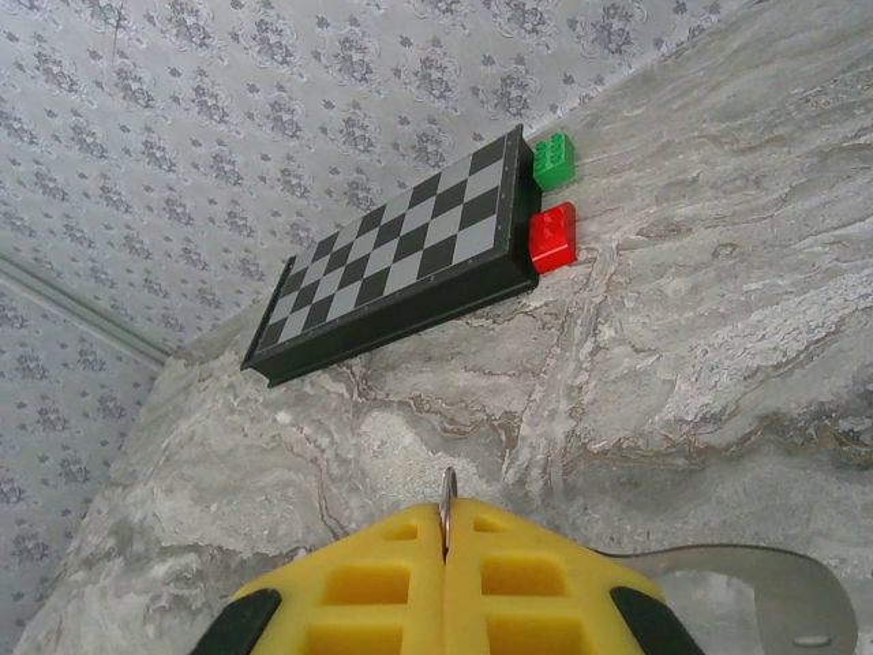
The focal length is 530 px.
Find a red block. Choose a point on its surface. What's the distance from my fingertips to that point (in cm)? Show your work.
Where the fingertips would meet: pixel (444, 529), depth: about 9.3 cm
Red block: pixel (553, 236), depth: about 41.4 cm
Forward = object depth - fingertip depth = 41.4 - 9.3 = 32.1 cm
Right of the fingertips: about 8.8 cm
Down from the fingertips: about -10.6 cm
Straight-line distance = sqrt(forward^2 + right^2 + down^2) = sqrt(32.1^2 + 8.8^2 + (-10.6)^2) = 34.9 cm
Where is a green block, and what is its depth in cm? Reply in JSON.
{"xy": [553, 160], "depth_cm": 47.4}
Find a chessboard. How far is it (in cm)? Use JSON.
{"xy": [396, 266], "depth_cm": 50.2}
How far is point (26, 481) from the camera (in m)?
0.766
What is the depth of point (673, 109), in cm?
44.2
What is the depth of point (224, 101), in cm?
61.4
